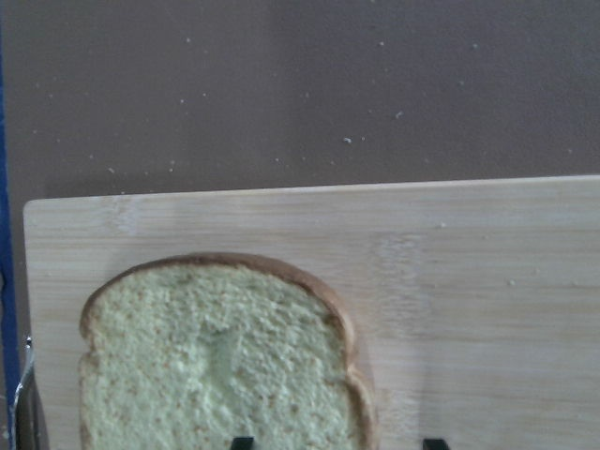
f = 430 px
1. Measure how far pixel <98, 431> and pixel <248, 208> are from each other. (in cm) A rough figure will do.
10 cm.
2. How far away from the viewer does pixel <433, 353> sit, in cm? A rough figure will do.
15 cm.
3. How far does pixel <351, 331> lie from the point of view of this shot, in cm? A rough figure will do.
15 cm.
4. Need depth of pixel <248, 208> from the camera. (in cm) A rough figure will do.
17 cm.
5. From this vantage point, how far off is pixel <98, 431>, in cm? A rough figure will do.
17 cm.
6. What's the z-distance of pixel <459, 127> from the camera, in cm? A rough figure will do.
16 cm.
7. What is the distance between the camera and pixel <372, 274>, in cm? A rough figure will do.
16 cm.
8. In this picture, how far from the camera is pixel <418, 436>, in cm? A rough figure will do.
16 cm.
